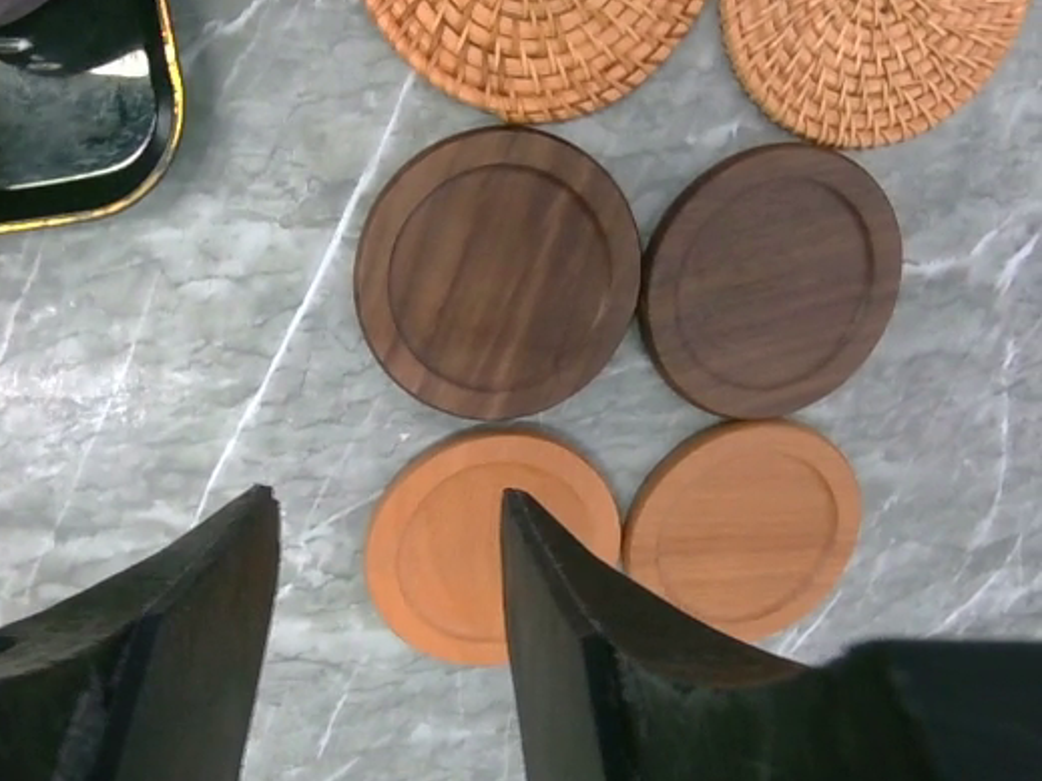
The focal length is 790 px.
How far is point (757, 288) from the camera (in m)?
0.25
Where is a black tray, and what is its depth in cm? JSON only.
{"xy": [41, 121], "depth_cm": 21.4}
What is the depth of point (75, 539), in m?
0.26
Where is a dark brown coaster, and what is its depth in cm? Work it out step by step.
Position in the image: (500, 245)
Opposite edges: (473, 416), (521, 128)
Size in pixels = √((521 - 473)² + (416 - 128)²) = 292 px
Real size ≈ 8.8 cm
Distance from the camera = focal length · real size / size in pixels = 790 · 8.8 / 292 = 23.8 cm
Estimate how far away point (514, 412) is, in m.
0.26
